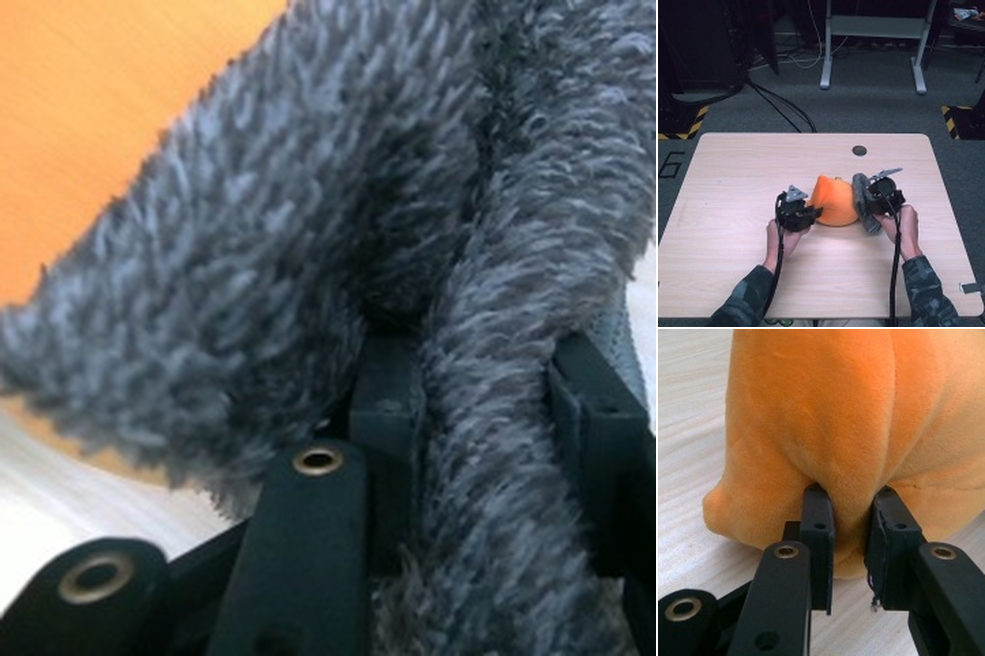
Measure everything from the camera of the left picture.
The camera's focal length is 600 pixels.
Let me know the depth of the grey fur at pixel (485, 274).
90 mm
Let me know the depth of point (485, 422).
82 mm
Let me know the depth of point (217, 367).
81 mm
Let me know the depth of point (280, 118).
77 mm
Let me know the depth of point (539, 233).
88 mm
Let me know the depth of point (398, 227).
92 mm
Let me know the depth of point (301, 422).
93 mm
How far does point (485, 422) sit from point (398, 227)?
33 mm
